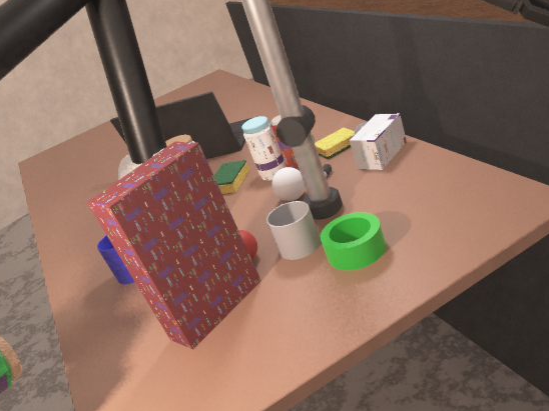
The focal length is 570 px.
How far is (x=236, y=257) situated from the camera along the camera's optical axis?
1.001 m

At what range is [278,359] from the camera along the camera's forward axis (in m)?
0.862

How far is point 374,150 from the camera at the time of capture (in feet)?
4.048

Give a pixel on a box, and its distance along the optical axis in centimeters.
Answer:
[178, 241], 90.9 centimeters

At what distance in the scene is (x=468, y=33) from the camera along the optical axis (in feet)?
3.933

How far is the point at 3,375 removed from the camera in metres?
0.753

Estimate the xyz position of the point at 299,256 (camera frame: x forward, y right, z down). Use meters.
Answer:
(1.068, 0.046, 0.095)

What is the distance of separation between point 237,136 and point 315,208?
1.975 feet

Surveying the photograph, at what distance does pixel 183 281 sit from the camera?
924 mm

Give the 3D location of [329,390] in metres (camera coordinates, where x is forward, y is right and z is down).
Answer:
(1.925, 0.186, 0.633)

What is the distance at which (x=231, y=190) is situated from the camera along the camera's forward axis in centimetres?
140.2

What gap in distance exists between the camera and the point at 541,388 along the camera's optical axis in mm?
1628

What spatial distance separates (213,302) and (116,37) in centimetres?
50.2

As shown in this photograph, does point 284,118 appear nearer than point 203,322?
No

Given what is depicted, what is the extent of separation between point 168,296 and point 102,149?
126.8 centimetres

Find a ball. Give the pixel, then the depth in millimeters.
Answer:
[288, 184], 1225 millimeters

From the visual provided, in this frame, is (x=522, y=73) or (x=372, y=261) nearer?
(x=372, y=261)

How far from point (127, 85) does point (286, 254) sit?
1.386 ft
